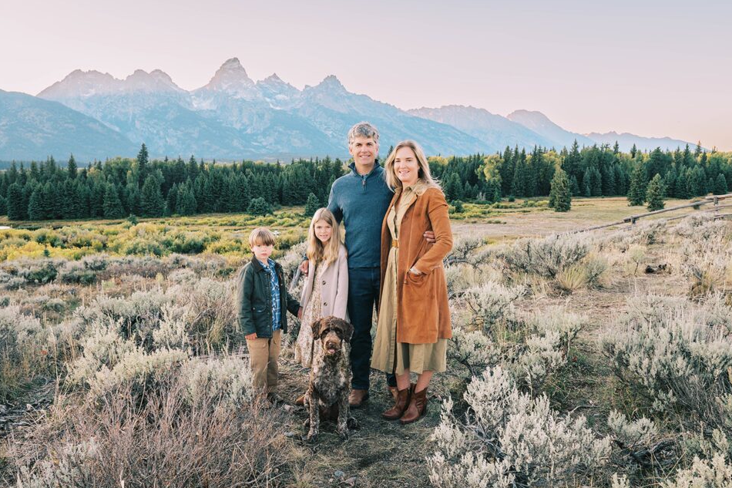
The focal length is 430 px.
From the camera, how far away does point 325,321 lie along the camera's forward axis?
3.30m

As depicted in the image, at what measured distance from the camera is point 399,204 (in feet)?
11.5

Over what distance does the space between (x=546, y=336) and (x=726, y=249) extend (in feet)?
19.3

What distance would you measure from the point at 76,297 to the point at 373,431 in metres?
8.50

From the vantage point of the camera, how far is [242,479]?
8.46 feet

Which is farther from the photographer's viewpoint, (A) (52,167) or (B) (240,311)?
(A) (52,167)

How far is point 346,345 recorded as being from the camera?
3488 millimetres

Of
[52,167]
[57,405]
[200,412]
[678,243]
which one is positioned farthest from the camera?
[52,167]

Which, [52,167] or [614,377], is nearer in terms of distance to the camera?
[614,377]

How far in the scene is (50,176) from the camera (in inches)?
2490

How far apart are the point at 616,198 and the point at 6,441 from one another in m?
73.8

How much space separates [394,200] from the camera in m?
3.55

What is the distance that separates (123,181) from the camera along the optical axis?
7129cm

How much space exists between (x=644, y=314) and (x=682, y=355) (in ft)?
4.11

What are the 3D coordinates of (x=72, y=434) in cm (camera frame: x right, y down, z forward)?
(-194, 126, 279)

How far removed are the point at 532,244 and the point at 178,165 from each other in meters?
77.7

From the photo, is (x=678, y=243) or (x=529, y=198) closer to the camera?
(x=678, y=243)

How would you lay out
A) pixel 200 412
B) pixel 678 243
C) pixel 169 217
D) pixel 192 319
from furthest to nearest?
pixel 169 217 > pixel 678 243 > pixel 192 319 > pixel 200 412

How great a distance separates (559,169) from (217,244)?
55.0 meters

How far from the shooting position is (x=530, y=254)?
807cm

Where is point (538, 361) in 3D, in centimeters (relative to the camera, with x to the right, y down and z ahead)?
(153, 104, 385)

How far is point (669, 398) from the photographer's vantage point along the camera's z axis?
3.18m

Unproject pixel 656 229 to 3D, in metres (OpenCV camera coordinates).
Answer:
(8.71, -0.44, 13.22)
